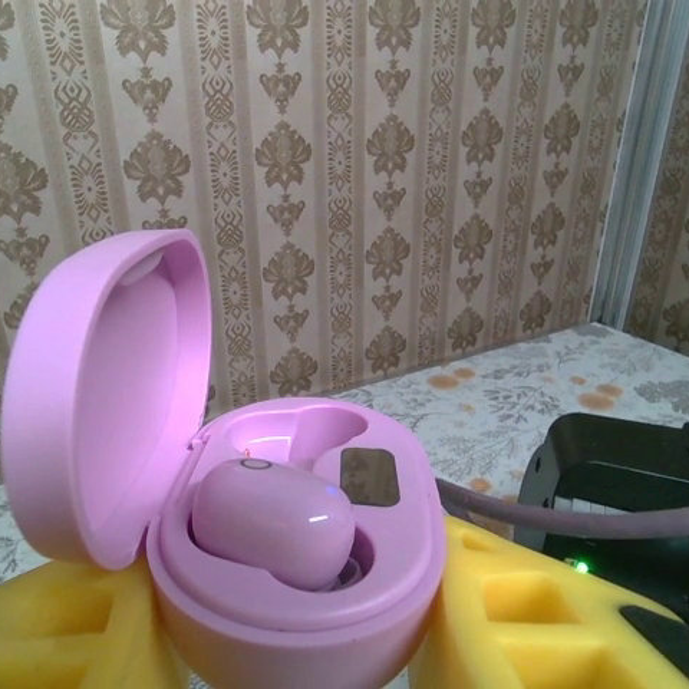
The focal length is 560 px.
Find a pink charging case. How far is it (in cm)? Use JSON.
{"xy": [109, 452], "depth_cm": 7.9}
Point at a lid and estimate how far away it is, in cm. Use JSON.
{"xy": [109, 365], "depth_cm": 8.1}
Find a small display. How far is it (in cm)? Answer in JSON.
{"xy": [368, 470], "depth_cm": 8.5}
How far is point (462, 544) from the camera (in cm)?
7.7
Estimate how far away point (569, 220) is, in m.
0.84
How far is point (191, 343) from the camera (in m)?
0.11
